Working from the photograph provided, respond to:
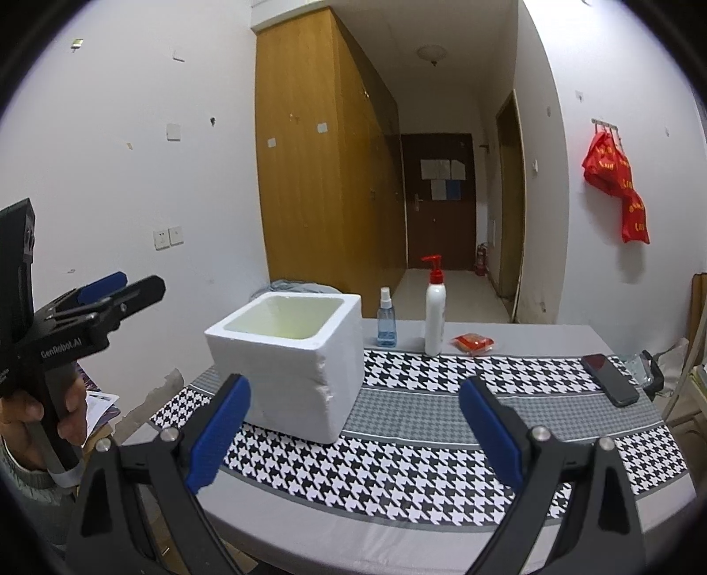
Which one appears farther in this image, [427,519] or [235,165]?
[235,165]

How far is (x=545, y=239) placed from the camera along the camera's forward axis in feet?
4.527

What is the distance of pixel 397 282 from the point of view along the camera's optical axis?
3353mm

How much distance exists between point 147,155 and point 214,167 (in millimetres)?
442

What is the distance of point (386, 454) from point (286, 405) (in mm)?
147

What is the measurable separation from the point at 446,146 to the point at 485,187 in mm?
803

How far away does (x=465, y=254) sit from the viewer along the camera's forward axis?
371.3 cm

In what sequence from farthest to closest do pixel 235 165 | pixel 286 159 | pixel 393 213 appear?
pixel 393 213 > pixel 286 159 > pixel 235 165

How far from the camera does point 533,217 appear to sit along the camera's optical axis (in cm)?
156.2

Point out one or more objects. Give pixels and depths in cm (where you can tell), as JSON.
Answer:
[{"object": "red packet", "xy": [472, 343], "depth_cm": 51.6}, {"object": "dark phone", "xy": [610, 386]}, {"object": "box", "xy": [287, 358], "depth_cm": 29.3}, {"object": "white pump bottle", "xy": [434, 316], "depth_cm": 49.5}, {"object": "small spray bottle", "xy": [387, 321], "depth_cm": 56.4}]

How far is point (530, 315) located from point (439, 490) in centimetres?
186.6

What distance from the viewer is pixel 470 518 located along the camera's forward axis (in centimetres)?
20.2

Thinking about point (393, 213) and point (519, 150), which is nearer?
point (519, 150)

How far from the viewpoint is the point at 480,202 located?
3.372m

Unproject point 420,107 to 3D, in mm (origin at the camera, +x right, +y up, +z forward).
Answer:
(959, 2802, 3115)

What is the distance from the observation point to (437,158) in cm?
334.6

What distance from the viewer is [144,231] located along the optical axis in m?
0.879

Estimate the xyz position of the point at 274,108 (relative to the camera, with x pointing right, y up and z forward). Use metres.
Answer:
(-0.511, 1.244, 1.369)
